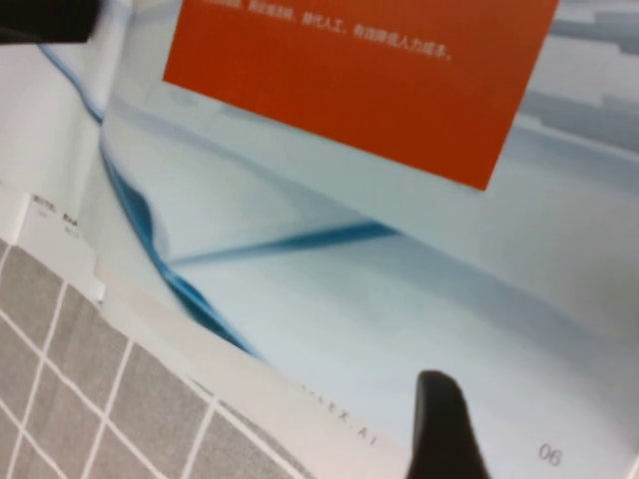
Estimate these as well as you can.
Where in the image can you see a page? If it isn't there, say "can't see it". [420, 298]
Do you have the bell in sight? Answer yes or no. No.
